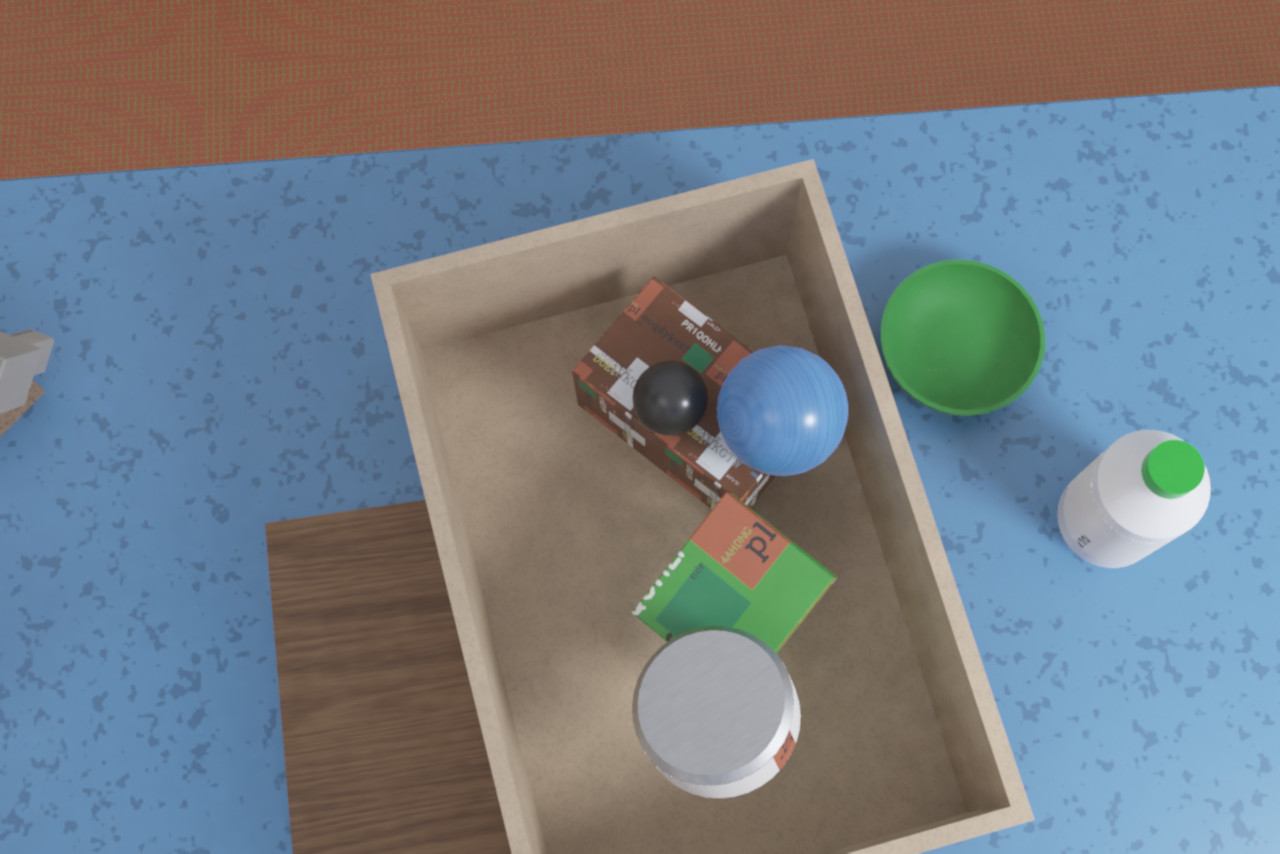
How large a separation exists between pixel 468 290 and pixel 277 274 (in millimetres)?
165

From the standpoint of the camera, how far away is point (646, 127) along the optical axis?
1.853 meters

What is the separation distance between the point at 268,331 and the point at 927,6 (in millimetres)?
1176

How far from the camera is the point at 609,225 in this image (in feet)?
2.855

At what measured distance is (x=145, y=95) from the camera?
187.3 centimetres

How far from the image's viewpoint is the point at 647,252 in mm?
921

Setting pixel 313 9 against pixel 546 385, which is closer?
pixel 546 385

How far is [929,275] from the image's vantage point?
96.6cm

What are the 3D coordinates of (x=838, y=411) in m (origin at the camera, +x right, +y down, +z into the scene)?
(0.107, -0.008, 0.829)

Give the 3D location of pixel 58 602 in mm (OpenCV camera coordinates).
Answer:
(-355, 107, 939)

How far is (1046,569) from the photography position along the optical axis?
93.8 centimetres

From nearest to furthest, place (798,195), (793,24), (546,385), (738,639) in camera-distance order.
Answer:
(738,639) < (798,195) < (546,385) < (793,24)

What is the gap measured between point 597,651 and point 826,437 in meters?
0.204

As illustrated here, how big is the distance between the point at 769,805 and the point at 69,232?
578 mm

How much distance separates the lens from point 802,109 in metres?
1.857

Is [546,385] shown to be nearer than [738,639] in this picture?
No

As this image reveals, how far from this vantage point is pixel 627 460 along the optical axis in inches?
37.56
